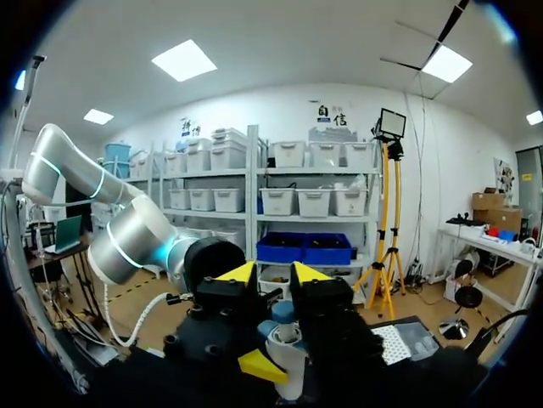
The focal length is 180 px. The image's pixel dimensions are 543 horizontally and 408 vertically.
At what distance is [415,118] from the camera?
172.2cm

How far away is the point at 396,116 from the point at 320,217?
1.088 meters

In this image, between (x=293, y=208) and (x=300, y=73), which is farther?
(x=300, y=73)

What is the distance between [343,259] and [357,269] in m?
0.604

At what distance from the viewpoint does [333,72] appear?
1.722m

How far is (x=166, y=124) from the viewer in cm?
246.7

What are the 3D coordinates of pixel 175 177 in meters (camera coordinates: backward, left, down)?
(-1.808, 1.139, -0.245)

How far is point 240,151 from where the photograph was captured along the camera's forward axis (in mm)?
1826

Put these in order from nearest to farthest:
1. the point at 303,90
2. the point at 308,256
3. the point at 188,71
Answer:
1. the point at 308,256
2. the point at 188,71
3. the point at 303,90

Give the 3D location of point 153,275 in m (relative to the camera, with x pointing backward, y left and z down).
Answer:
(-1.930, 1.709, 1.086)

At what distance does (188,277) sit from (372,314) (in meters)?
1.803

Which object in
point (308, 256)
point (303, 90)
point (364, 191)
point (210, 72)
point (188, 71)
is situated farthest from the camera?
point (303, 90)

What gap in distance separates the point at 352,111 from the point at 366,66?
0.641 m

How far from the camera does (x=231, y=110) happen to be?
7.294 feet

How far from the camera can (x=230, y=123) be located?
2.220 metres

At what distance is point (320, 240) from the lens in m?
1.886

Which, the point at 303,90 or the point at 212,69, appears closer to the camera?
the point at 212,69

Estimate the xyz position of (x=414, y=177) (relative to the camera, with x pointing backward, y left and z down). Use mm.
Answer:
(-1751, -1763, -272)

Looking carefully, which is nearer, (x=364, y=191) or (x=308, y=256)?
(x=364, y=191)

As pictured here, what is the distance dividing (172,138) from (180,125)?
250 millimetres

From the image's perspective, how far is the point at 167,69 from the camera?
1.407 metres

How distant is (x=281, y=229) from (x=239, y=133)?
3.914 ft

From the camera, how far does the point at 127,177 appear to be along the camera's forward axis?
2411 mm
